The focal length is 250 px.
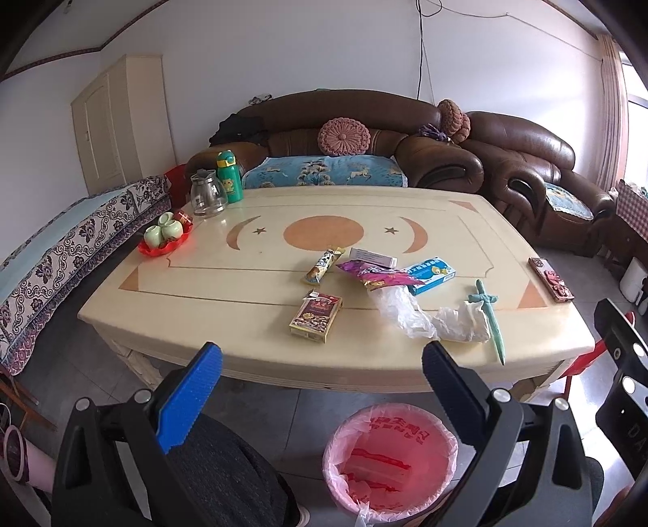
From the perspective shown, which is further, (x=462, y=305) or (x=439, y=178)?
(x=439, y=178)

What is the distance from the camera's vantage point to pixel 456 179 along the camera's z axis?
1173 mm

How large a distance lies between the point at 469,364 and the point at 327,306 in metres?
0.251

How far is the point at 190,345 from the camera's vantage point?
0.377 metres

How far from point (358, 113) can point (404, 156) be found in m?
0.563

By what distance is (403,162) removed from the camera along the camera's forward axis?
1325mm

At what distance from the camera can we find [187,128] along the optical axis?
6.614ft

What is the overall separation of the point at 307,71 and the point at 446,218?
1.844 meters

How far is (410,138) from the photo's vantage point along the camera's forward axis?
1.445m

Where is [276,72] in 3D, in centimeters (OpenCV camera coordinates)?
(-39.3, -175.0, 161.4)

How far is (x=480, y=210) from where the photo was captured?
0.753 metres

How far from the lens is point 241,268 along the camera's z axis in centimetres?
54.5

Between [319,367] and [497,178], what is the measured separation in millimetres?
1501

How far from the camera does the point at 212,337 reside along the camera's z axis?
392 millimetres

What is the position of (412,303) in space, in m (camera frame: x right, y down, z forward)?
(0.150, 0.048, 0.389)

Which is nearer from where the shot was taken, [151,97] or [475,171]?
[475,171]

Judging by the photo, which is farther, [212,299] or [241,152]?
[241,152]

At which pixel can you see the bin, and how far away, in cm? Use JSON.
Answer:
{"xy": [391, 462], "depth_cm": 52.0}
